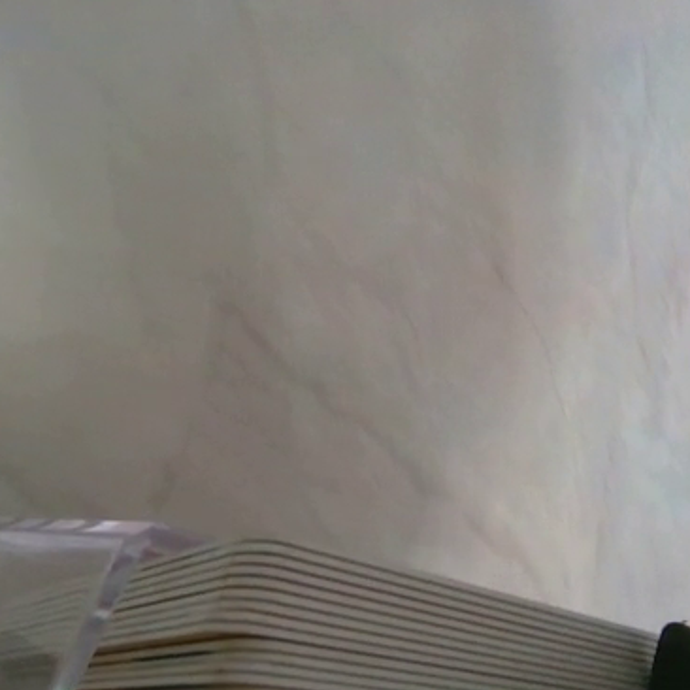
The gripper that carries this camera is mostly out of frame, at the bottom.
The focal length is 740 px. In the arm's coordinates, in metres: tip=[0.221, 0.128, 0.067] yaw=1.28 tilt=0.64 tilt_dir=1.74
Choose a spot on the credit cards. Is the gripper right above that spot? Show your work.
Credit cards: at (349, 657)
Spot straight below the gripper: (287, 665)
Gap right in the picture ≈ -0.002 m
Gap up in the picture ≈ 0.009 m
Picture right, in the arm's axes = (cos(yaw), sin(yaw)) = (cos(1.28), sin(1.28)) = (0.287, 0.958)
Picture up, in the arm's axes = (-sin(yaw), cos(yaw)) = (-0.958, 0.287)
Move = gap right · picture right + gap up · picture up = -0.002 · (0.287, 0.958) + 0.009 · (-0.958, 0.287) = (-0.009, 0.001) m
Goal = tip + move = (0.221, 0.128) + (-0.009, 0.001) = (0.212, 0.129) m
Length of the move = √((-0.009)² + 0.001²) = 0.009 m
Lined up (within 0.02 m)? 0.009 < 0.02, so yes
